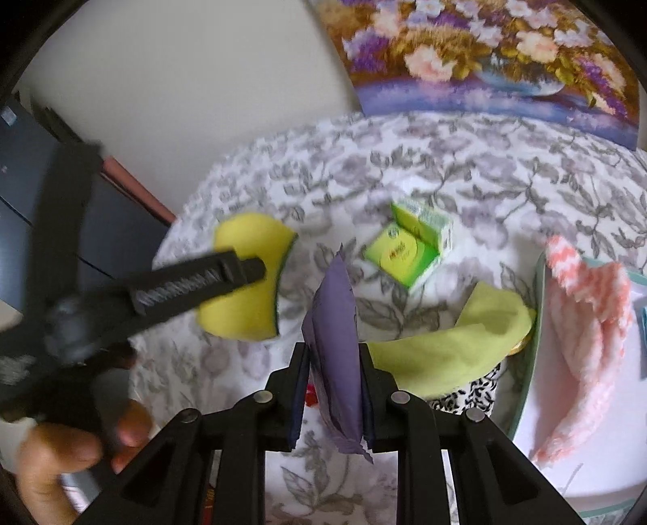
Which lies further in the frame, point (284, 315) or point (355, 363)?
point (284, 315)

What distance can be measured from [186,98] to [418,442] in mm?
886

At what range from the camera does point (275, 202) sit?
39.9cm

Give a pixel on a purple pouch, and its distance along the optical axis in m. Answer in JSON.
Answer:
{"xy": [335, 335], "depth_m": 0.102}

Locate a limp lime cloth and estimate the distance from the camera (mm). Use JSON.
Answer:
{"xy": [445, 355], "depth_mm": 142}

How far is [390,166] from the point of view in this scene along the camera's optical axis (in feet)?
1.059

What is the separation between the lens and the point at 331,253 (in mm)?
299

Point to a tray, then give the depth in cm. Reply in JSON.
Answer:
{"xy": [525, 383], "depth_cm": 14.0}

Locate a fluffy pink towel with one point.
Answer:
(586, 335)

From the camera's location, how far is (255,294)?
0.170 metres

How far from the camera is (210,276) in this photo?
0.297 feet

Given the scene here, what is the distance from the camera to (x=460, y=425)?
6.4 centimetres

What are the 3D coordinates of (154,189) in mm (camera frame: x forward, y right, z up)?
(1092, -991, 544)

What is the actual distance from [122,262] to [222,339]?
1249mm

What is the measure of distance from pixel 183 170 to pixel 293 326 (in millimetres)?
990

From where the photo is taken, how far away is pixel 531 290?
179mm

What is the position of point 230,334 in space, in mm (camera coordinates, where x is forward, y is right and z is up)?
(169, -71, -37)

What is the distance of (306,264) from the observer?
308 mm

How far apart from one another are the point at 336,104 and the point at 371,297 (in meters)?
0.471

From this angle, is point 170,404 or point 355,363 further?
point 170,404

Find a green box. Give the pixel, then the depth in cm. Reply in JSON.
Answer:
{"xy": [404, 250], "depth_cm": 23.1}

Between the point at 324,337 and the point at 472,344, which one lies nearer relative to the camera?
the point at 324,337
